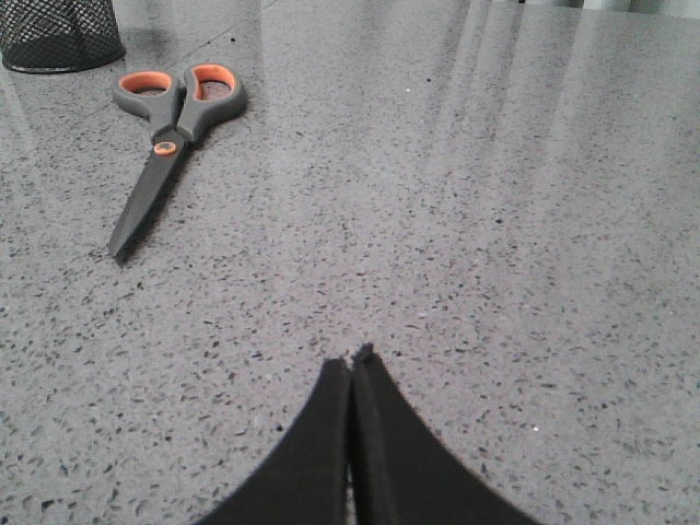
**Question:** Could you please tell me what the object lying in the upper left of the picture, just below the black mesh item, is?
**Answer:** It is a pair of scissors with dark grey and orange handles.

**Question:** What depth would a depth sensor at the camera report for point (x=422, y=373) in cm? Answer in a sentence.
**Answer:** It's about 17.0 cm away.

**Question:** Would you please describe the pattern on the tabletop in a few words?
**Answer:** Speckled with small dark flecks

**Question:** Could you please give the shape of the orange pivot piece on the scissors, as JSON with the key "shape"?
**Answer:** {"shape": "round"}

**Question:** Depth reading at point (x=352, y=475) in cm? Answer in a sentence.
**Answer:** Its depth is about 9.4 cm.

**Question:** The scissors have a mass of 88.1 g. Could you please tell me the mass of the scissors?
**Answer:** The scissors have a mass of 88.1 g.

